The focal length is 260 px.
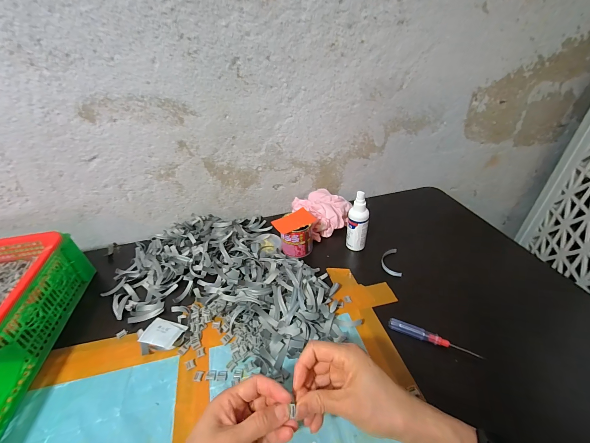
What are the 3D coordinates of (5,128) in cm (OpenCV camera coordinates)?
(-48.6, -15.6, 43.8)

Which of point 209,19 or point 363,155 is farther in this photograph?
point 363,155

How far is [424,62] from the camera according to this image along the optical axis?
0.54 meters

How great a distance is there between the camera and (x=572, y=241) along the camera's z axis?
626 mm

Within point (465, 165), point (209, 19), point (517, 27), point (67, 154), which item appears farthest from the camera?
point (465, 165)

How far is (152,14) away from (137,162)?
0.817 ft

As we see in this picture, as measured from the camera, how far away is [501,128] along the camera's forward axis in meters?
0.68

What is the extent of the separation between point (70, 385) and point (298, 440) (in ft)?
1.05

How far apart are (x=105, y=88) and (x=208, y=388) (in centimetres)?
49.9

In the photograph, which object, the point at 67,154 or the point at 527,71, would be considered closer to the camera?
the point at 67,154

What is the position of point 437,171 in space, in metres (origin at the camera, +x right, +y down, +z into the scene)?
(0.396, -0.140, 0.726)

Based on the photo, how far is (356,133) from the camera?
0.60 meters

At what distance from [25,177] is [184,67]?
36.9 cm

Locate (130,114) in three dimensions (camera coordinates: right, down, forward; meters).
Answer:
(-0.296, -0.193, 0.470)

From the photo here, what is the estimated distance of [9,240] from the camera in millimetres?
469

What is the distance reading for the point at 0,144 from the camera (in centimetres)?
45.0

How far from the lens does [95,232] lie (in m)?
0.58

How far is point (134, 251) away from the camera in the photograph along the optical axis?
0.58 meters

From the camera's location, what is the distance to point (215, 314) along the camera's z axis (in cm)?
42.7

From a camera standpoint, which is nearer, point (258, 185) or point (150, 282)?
point (150, 282)

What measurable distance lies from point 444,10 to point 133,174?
2.237 ft

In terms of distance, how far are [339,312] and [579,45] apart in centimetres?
81.5

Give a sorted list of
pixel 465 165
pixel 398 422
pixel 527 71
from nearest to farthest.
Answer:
pixel 398 422, pixel 527 71, pixel 465 165
